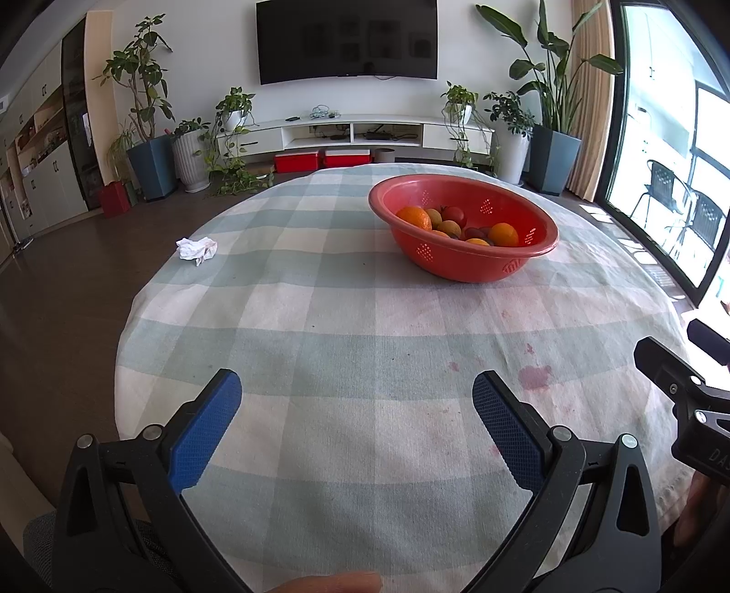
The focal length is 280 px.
depth of the point at (x=394, y=157)
89.8 inches
I'd like to know the distance between the crumpled white tissue at (x=196, y=248) and the red perforated basket at (x=461, y=264).
10.8 inches
What's the depth to the red perforated basket at (x=461, y=264)?
8.4 inches
